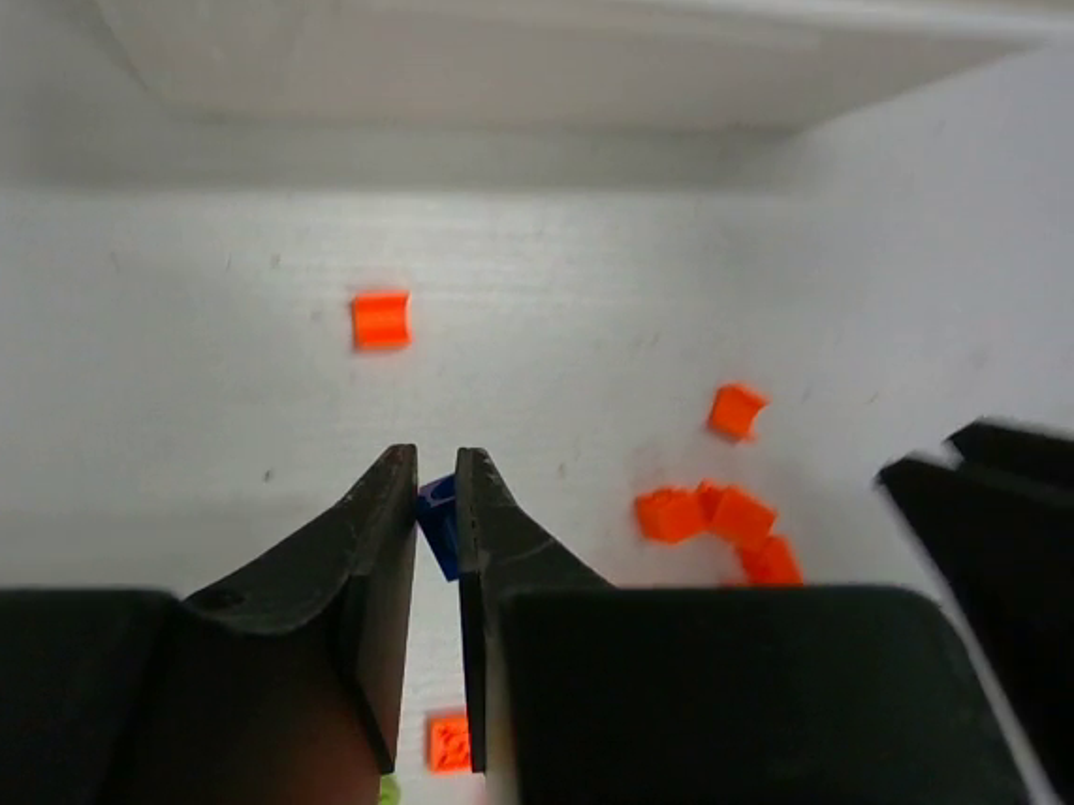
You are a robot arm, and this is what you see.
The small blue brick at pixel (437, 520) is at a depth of 144 mm.
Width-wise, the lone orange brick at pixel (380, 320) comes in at 17 mm.
